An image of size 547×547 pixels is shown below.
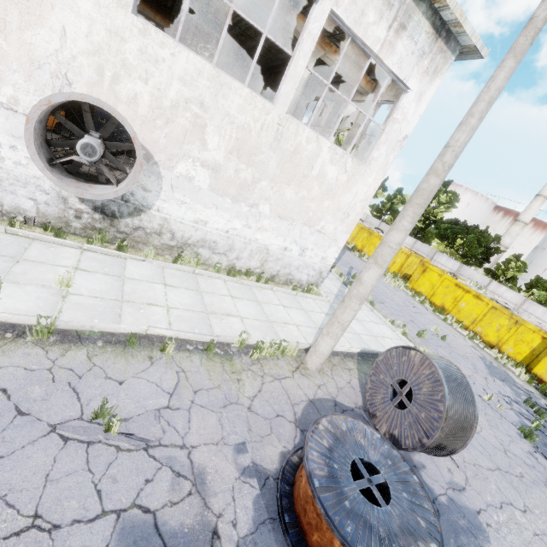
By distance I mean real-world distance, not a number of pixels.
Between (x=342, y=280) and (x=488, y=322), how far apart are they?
11.1 m

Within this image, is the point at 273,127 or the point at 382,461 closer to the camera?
the point at 382,461

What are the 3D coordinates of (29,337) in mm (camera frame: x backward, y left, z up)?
(-4395, 3921, -1023)

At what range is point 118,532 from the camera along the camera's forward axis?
2.94 meters

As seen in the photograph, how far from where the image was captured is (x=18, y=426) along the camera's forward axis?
131 inches

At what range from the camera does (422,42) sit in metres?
8.40

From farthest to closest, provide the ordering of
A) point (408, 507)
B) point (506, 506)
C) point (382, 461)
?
point (506, 506), point (382, 461), point (408, 507)

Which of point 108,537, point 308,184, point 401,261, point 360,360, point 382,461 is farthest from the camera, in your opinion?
point 401,261

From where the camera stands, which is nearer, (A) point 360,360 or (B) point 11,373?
(B) point 11,373

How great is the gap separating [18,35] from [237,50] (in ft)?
64.7

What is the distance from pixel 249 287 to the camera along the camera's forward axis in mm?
9609

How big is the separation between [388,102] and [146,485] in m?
13.4

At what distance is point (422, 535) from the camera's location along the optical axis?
348 centimetres

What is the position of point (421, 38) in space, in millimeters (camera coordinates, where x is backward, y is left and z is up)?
(-8336, -4520, 7151)

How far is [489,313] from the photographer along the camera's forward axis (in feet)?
60.0

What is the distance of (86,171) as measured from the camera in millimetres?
11320

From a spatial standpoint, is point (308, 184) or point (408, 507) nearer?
point (408, 507)

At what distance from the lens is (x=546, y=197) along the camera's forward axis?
4572cm

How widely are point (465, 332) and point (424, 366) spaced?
51.4 feet

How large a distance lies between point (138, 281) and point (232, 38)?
66.7ft

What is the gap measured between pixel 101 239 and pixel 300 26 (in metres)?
9.68

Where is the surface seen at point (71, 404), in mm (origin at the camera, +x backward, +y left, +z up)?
(-3781, 2795, -1814)

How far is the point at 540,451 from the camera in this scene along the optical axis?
28.2ft
